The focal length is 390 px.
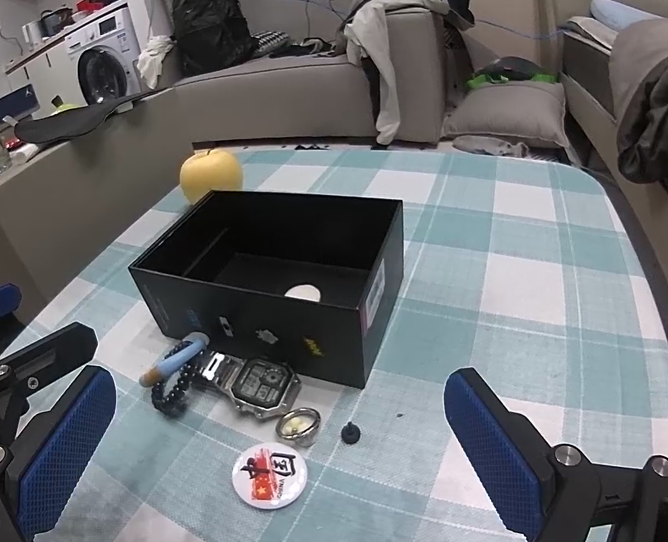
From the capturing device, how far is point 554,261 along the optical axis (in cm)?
31.4

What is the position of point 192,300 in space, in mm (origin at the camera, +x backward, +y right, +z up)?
(-248, -93, -20)

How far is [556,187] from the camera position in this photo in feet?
1.351

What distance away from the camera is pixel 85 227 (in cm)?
44.3

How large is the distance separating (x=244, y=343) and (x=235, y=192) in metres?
0.138

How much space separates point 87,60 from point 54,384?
2260 mm

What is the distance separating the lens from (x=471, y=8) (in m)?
1.475

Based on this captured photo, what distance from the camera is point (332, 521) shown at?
0.582 ft

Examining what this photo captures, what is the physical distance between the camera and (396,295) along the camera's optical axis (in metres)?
0.300

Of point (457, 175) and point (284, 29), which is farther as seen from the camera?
point (284, 29)

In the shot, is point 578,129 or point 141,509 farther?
point 578,129

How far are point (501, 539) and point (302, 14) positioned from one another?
78.31 inches

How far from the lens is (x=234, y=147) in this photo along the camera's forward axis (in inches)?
64.19

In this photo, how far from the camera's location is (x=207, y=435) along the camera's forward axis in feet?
0.736

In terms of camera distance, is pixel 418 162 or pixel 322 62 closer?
pixel 418 162

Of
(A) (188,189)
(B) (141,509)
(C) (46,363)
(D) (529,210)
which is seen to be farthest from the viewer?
(A) (188,189)

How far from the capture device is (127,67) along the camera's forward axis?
1697mm

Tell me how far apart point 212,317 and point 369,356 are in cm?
10.5

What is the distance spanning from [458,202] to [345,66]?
103.9 cm

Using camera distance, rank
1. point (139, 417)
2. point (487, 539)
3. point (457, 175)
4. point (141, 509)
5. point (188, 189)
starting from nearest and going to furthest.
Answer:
point (487, 539) < point (141, 509) < point (139, 417) < point (188, 189) < point (457, 175)

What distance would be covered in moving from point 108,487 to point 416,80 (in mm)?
1360

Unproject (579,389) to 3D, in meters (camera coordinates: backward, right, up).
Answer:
(-0.215, 0.165, -0.078)

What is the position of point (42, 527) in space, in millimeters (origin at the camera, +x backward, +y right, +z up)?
(-51, -57, -55)
